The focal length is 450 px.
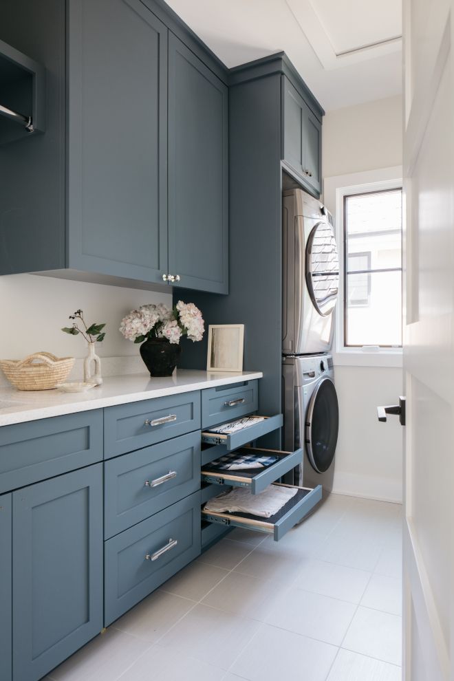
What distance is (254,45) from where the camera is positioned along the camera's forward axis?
2.41 metres

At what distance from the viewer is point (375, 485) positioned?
2.99 m

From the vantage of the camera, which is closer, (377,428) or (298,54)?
(298,54)

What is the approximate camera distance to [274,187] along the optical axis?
2545 millimetres

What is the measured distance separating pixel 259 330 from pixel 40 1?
5.72 ft

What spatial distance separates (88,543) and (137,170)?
148 cm

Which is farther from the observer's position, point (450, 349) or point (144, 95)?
point (144, 95)

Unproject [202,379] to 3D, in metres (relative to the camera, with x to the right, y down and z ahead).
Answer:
(-0.12, 0.19, 2.18)

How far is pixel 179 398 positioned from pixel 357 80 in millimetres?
2274

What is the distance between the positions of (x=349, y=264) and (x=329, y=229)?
1.42ft

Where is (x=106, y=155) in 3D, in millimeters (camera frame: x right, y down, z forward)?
(-476, -732, 1798)

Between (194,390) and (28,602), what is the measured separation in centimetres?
96

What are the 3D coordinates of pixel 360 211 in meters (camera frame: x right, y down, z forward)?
(0.92, -0.89, 3.13)

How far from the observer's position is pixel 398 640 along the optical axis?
5.21 ft

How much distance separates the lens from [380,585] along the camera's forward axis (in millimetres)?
1939

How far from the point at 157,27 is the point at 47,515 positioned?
209 cm

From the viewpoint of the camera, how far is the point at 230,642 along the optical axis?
5.12 feet

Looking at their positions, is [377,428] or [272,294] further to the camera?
[377,428]

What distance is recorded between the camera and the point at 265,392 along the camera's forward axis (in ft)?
8.39

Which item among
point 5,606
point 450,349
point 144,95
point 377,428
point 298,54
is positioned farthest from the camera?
point 377,428

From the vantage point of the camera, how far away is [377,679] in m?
1.40

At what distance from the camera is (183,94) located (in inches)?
89.3

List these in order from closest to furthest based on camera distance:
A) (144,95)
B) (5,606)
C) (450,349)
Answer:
(450,349) < (5,606) < (144,95)
